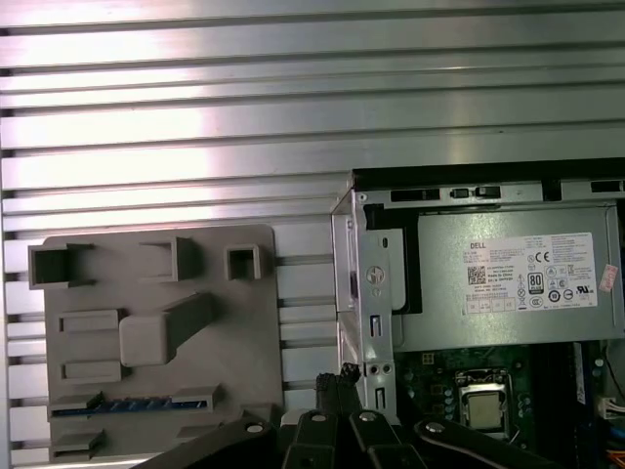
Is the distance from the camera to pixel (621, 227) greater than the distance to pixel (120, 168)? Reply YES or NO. NO
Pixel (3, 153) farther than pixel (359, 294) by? 16.9 cm
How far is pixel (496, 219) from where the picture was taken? 21.8 cm
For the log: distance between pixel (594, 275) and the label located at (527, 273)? 3.9 cm
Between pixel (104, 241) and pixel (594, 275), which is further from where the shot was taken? pixel (104, 241)
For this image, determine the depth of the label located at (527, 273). 21.9 cm
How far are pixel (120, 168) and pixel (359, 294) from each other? 28.8 cm
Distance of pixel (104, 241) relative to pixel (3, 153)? 13.4 cm
